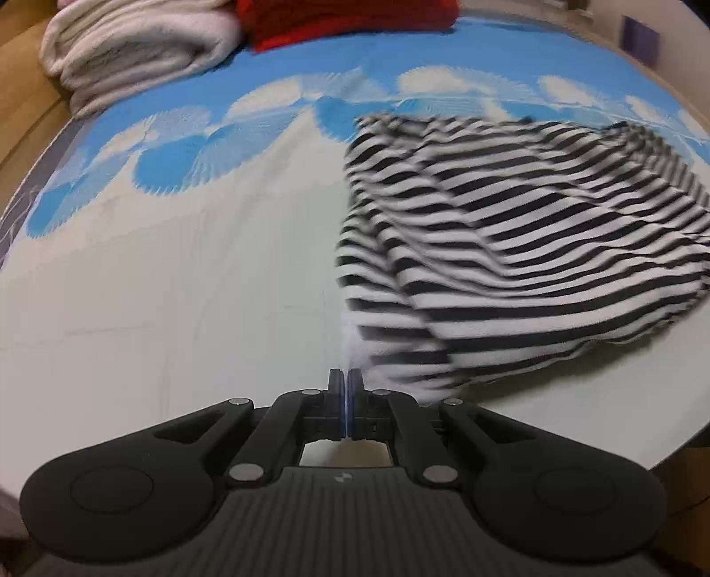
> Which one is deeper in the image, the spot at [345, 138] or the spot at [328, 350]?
the spot at [345, 138]
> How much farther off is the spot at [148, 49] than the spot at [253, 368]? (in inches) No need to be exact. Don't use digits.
thirteen inches
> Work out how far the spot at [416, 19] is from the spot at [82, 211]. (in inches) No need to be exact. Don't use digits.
thirty-six inches
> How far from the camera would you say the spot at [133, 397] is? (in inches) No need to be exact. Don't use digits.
nine inches
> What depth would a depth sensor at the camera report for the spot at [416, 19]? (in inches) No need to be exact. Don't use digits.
twenty-six inches
